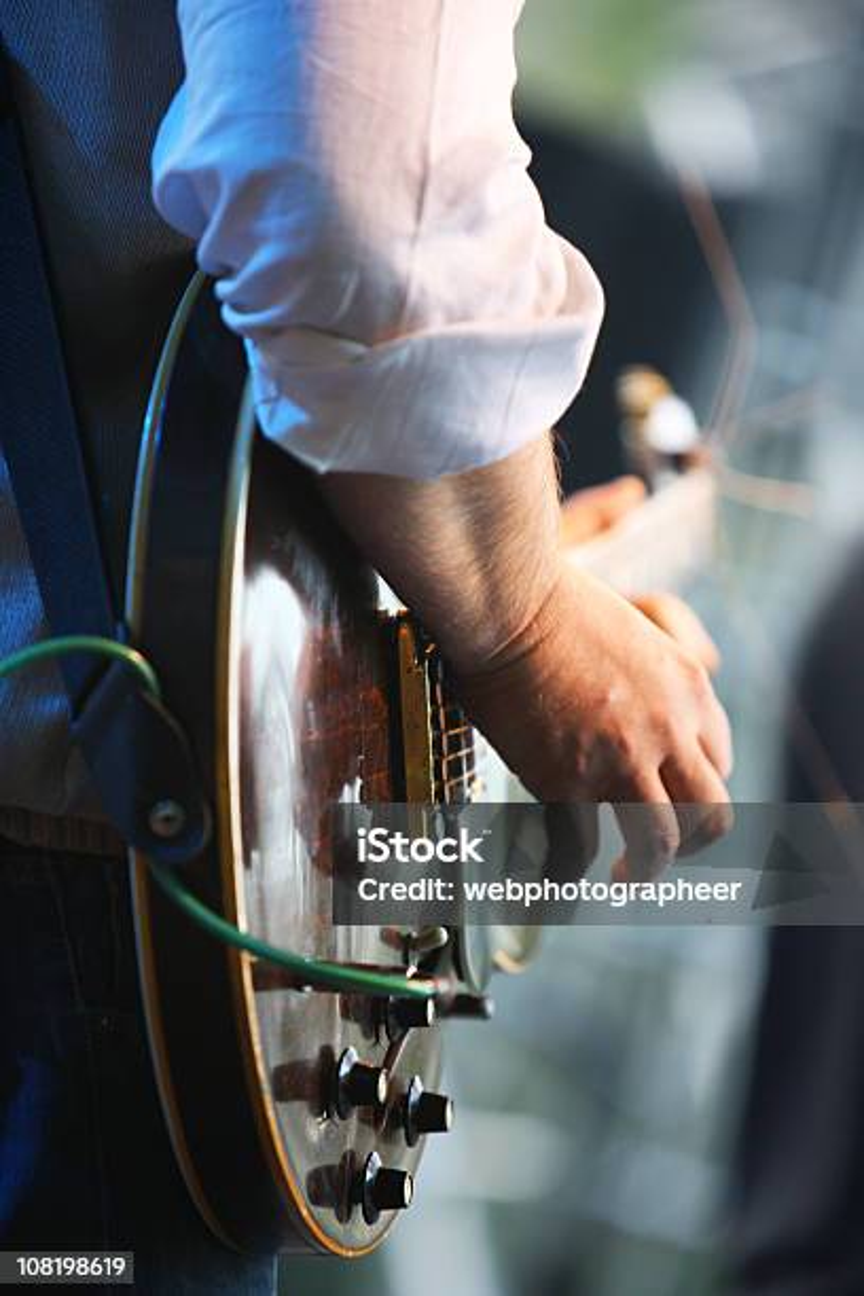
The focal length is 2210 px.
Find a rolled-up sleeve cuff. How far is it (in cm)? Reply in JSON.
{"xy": [428, 388], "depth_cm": 85.4}
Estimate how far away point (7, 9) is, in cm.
90.6
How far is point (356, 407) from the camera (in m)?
0.85
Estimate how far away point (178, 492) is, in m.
0.91
